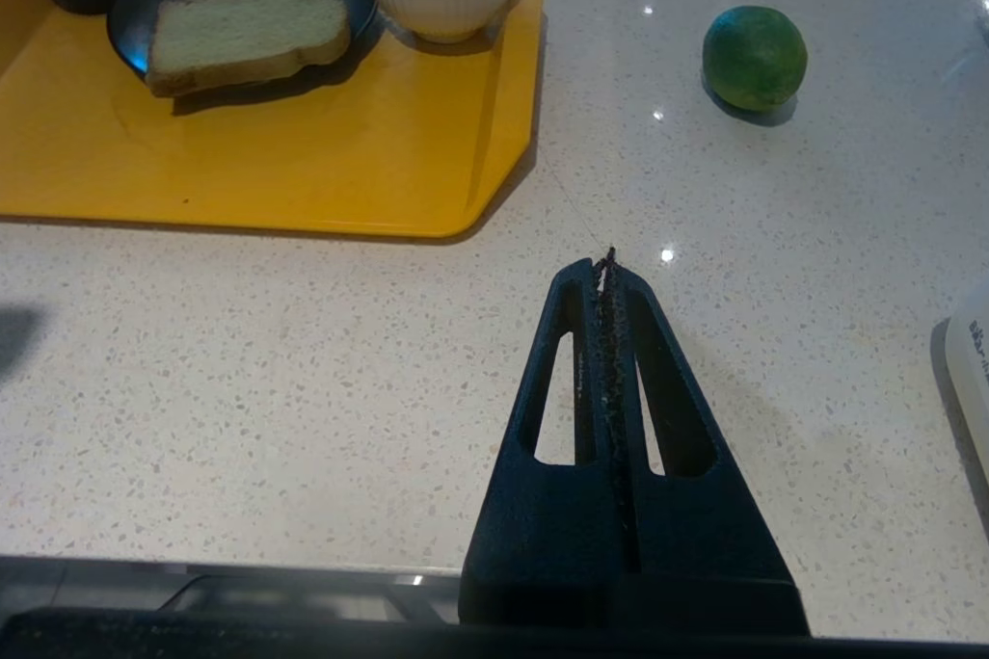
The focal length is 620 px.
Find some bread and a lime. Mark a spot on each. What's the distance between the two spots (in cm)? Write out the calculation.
Bread: pixel (241, 36), depth ~ 43.4 cm
Lime: pixel (755, 58), depth ~ 41.3 cm
Gap in the image plane ~ 35.6 cm
Depth gap = 43.4 - 41.3 = 2.1 cm
Distance = sqrt(gap in the image plane**2 + depth gap**2) = sqrt(35.6**2 + 2.1**2) = 35.7 cm
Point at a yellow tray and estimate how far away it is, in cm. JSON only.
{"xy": [374, 156], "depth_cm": 42.2}
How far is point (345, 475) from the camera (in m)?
0.31
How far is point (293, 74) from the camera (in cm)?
46.2
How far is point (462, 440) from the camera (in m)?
0.32
